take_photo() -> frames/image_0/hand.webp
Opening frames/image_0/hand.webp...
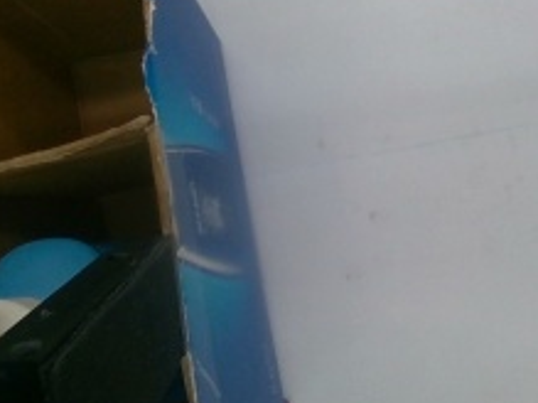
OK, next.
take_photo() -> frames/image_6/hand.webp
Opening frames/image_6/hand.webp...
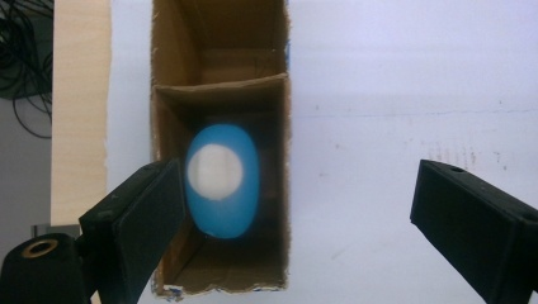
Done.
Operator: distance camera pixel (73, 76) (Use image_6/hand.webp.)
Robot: I'd say 37.7cm.
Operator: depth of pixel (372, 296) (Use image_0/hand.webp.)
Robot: About 35.0cm.
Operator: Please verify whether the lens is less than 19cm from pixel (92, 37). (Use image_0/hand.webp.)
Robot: nope
